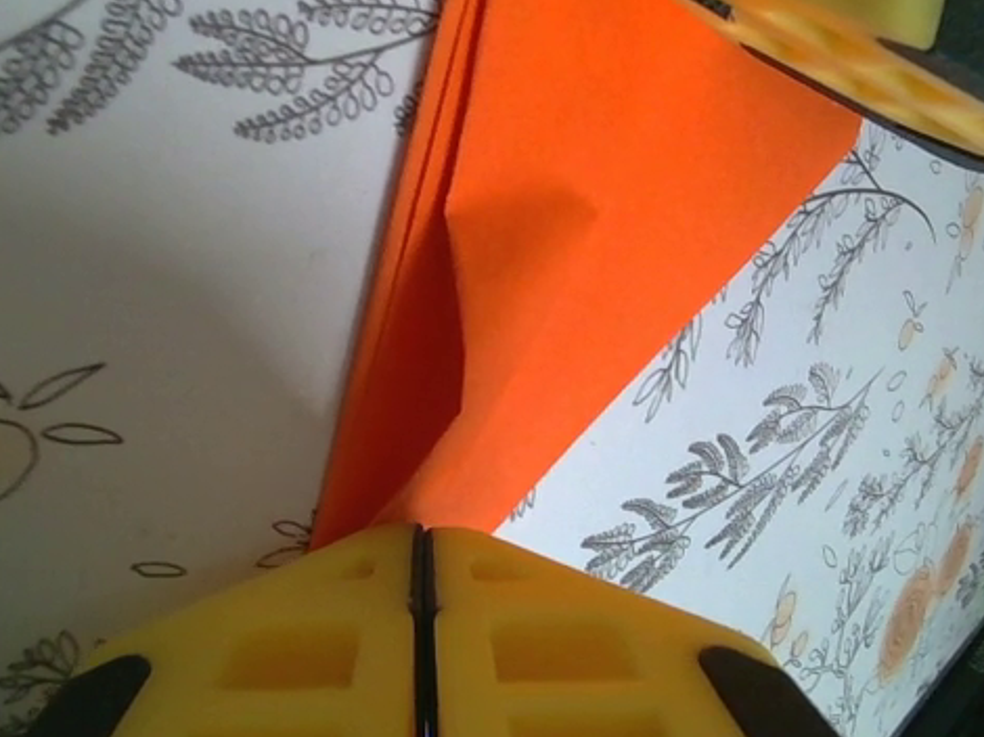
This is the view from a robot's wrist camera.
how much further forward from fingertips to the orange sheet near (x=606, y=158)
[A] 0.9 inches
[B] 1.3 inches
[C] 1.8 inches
B
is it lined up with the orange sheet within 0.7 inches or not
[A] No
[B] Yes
A
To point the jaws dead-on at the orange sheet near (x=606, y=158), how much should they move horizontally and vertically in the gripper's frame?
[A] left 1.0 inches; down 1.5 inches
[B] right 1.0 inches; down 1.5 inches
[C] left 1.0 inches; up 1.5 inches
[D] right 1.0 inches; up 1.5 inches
D
